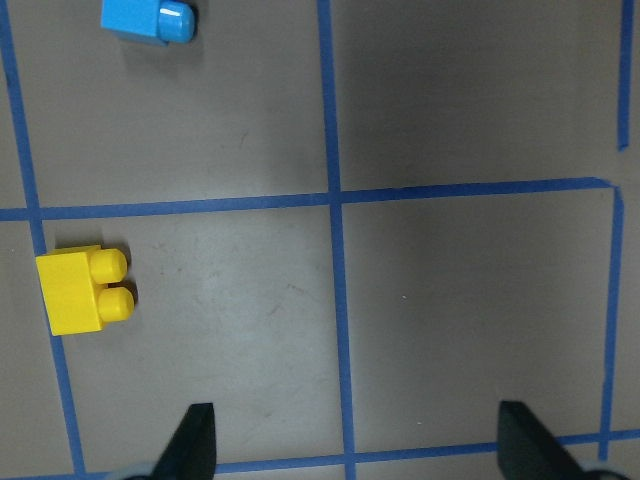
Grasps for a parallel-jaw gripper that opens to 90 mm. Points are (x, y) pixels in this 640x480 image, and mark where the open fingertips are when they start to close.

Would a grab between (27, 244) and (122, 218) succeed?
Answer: No

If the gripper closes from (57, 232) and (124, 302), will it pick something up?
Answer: No

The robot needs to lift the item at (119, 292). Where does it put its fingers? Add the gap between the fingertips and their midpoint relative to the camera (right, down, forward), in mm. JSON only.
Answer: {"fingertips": [[34, 245], [147, 261]], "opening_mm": 88, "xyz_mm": [-183, 9, 367]}

